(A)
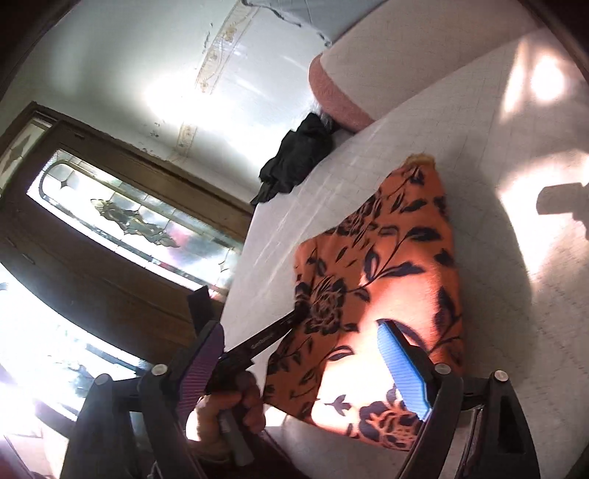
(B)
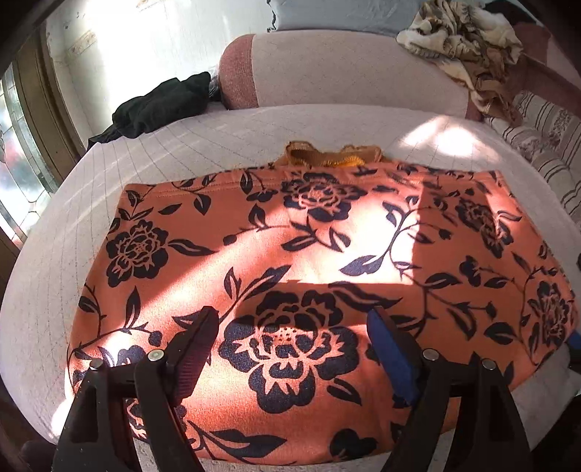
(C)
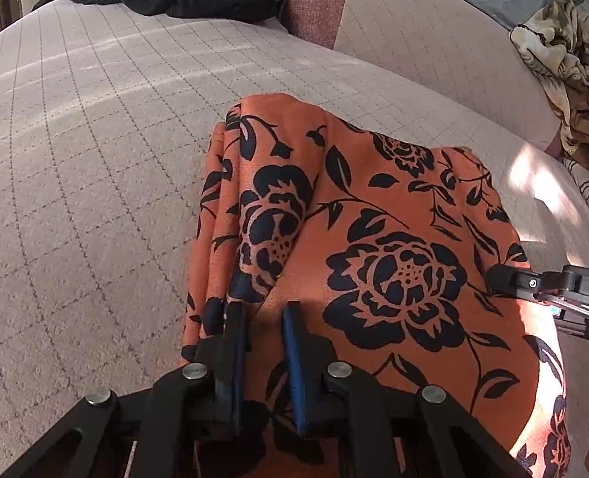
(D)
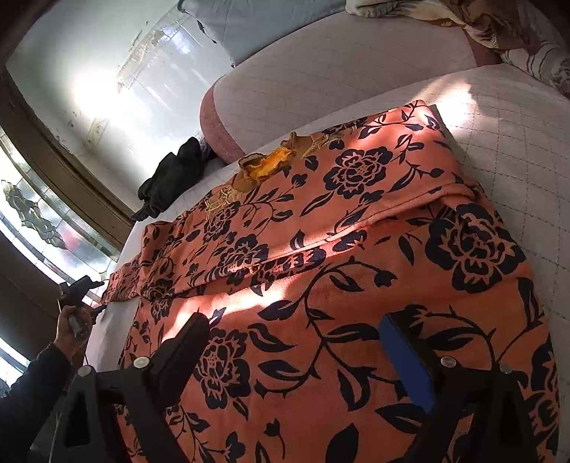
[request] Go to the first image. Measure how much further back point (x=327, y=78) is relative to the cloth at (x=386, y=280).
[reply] Roughly 26.2cm
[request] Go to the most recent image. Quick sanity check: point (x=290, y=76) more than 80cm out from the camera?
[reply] No
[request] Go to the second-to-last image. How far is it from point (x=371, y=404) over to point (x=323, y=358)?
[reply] Roughly 2.4cm
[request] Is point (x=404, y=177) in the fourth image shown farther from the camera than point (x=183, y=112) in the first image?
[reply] No
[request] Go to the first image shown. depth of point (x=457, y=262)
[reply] Roughly 18.4cm
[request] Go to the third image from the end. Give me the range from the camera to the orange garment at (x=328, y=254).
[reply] Roughly 15.0cm
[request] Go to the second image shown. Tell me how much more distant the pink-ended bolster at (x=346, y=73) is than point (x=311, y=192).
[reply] Roughly 24.4cm
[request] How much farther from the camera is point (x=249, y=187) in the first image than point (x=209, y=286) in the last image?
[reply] 107.2cm
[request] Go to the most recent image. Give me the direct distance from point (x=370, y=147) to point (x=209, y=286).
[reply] Roughly 23.7cm
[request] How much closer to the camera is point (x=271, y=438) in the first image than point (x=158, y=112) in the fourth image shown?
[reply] 49.8cm
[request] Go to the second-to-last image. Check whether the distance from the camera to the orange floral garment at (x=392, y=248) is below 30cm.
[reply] Yes
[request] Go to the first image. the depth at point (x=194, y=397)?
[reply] Roughly 7.3cm
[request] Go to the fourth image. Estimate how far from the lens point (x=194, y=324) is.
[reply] Roughly 9.5cm
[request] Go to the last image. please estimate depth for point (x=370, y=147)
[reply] Roughly 22.7cm
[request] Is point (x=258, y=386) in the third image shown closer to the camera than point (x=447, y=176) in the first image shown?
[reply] Yes
